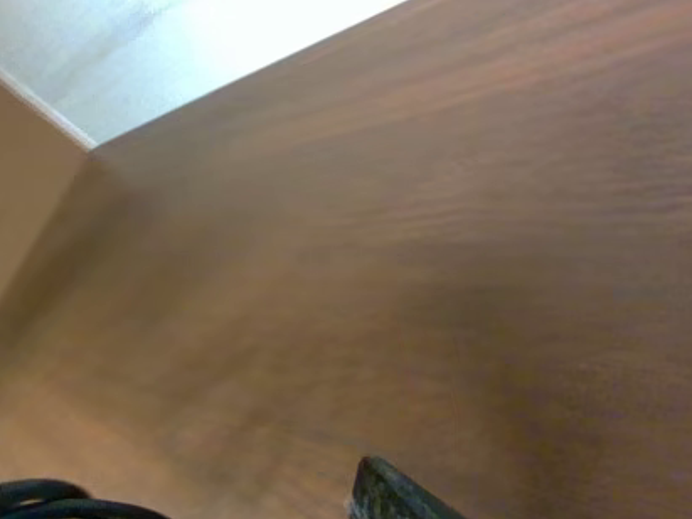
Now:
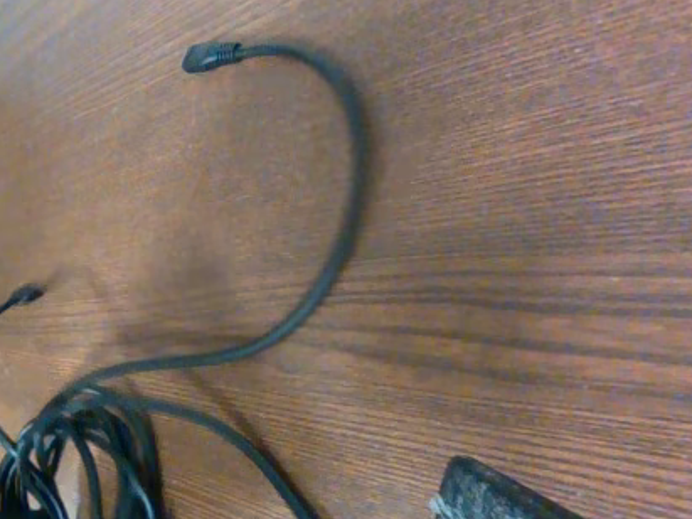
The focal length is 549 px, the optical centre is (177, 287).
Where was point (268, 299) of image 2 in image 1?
[249, 440]
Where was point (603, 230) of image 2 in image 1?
[451, 479]
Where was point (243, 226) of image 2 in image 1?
[253, 381]
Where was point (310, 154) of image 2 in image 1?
[312, 349]
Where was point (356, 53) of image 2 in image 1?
[364, 293]
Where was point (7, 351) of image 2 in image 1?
[60, 403]
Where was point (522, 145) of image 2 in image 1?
[430, 403]
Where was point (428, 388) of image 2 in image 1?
out of view
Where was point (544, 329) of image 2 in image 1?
out of view
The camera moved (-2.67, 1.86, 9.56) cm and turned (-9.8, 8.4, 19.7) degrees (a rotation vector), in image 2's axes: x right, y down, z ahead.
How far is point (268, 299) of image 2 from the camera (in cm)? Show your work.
Same point in image 1: (249, 440)
Lens distortion: small
Corrected for the turn = (249, 440) rotated by (9.8, -8.4, -19.7) degrees = (198, 325)
Disparity in x = 198 - 268 = -70 px
Pixels from centre = 198 - 177 = 21 px
Depth = (focal length * move right - pixels from centre * move ahead) / disparity = (549 * (-2.67) - 21 * 9.56) / (-70) = (-1465.83 - 200.76) / (-70) = -1666.59 / (-70) = 23.8 cm
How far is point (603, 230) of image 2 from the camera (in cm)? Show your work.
Same point in image 1: (451, 479)
Lens distortion: small
Corrected for the turn = (451, 479) rotated by (9.8, -8.4, -19.7) degrees = (380, 292)
Disparity in x = 380 - 603 = -223 px
Pixels from centre = 380 - 177 = 203 px
Depth = (focal length * move right - pixels from centre * move ahead) / disparity = (549 * (-2.67) - 203 * 9.56) / (-223) = (-1465.83 - 1940.68) / (-223) = -3406.51 / (-223) = 15.3 cm
